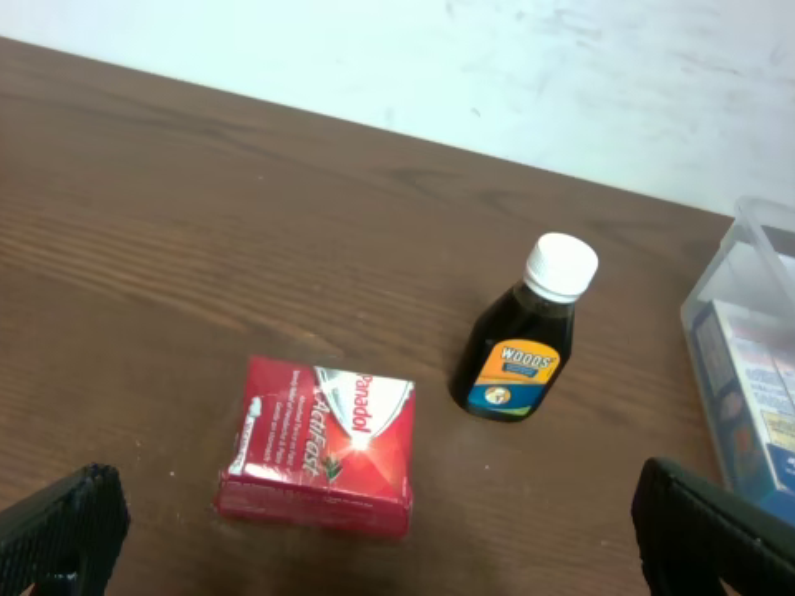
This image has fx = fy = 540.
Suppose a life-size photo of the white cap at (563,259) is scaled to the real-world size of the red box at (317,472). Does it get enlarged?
yes
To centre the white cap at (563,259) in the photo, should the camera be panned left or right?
right
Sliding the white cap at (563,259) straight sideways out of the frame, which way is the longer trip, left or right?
left
